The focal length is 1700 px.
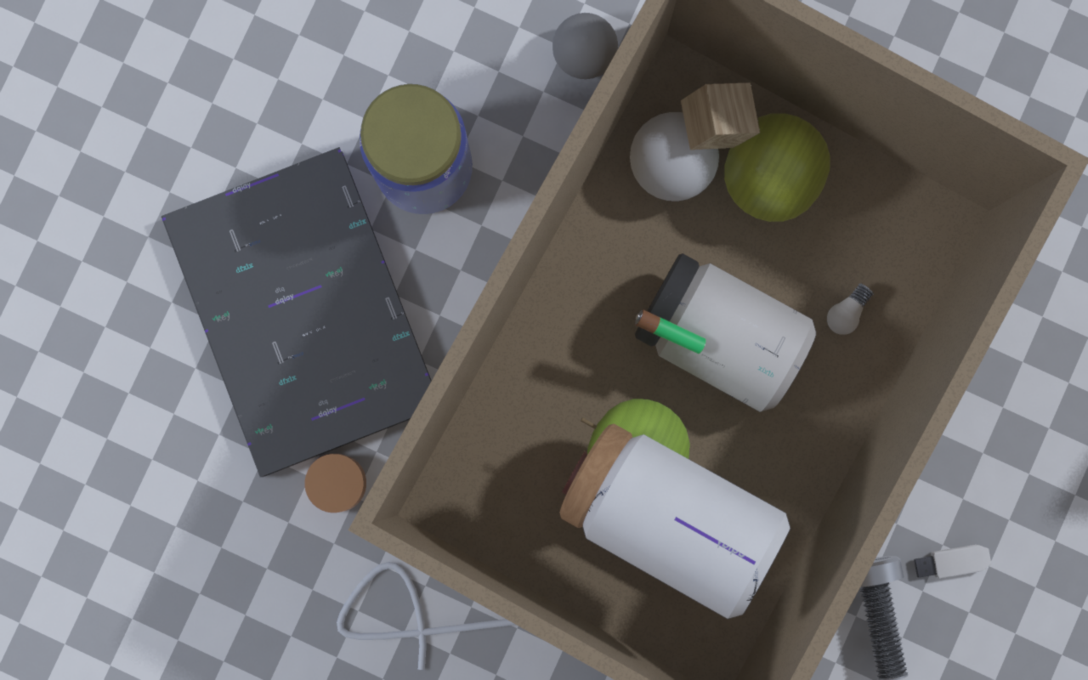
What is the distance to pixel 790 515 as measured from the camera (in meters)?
1.096

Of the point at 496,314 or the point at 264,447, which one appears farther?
the point at 264,447

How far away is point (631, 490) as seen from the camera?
0.934m

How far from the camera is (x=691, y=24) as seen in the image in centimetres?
106.7

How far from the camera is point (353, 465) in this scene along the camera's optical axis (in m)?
1.081

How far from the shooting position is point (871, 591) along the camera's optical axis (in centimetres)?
107.1

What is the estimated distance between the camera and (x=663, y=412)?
1015 mm

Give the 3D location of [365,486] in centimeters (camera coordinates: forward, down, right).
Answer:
(109.2, 9.4, -11.5)

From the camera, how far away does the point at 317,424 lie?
1.087 m

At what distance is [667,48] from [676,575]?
370mm

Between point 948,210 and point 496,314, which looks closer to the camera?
point 496,314

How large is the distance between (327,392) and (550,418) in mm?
145

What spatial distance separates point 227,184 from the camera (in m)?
1.115

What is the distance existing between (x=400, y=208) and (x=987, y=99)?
15.48 inches

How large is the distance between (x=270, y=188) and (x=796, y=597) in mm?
424

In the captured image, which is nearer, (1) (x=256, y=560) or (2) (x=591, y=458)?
(2) (x=591, y=458)

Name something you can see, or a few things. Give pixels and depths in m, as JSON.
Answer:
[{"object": "jar", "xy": [733, 332], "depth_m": 1.038}]

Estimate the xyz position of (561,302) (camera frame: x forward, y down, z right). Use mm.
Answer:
(1106, -25, 11)
